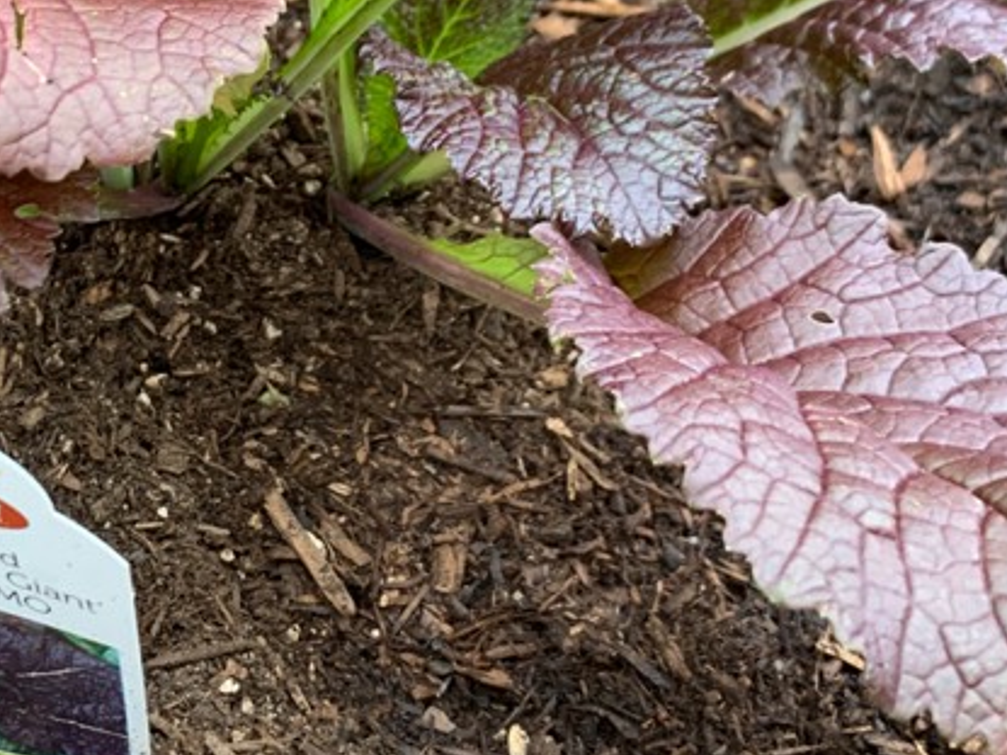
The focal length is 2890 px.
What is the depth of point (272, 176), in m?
0.579
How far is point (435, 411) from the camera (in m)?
0.547
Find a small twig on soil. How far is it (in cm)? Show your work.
Location: (309, 552)
Endpoints: (268, 494), (353, 612)
Apparent span = √((353 − 268)² + (612 − 494)²) = 145 px
Physical span ≈ 2.6 cm
Depth = focal length × physical span / apparent span = 2890 × 2.6 / 145 = 51.8 cm
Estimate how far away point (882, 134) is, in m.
0.635
